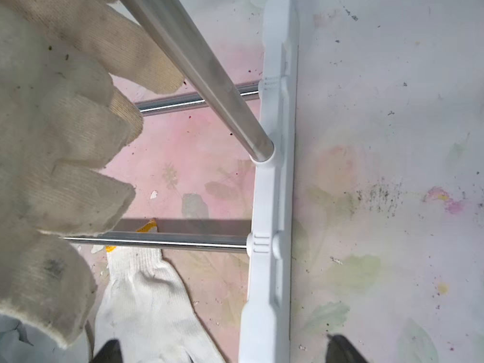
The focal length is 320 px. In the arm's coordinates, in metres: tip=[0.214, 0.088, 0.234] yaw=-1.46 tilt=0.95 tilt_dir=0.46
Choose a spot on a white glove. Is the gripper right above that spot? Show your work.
White glove: at (146, 316)
Going straight down, the gripper lands at: (328, 327)
Gap right in the picture ≈ -0.186 m
Gap up in the picture ≈ 0.006 m
Picture right, in the arm's axes = (cos(yaw), sin(yaw)) = (cos(-1.46), sin(-1.46)) = (0.111, -0.994)
Picture up, in the arm's axes = (-sin(yaw), cos(yaw)) = (0.994, 0.111)
Move = gap right × picture right + gap up × picture up = -0.186 × (0.111, -0.994) + 0.006 × (0.994, 0.111) = (-0.015, 0.186) m
Goal = tip + move = (0.214, 0.088) + (-0.015, 0.186) = (0.199, 0.274) m
Distance to move = √((-0.015)² + 0.186²) = 0.187 m
Lined up (within 0.02 m)? 0.187 ≥ 0.02, so no
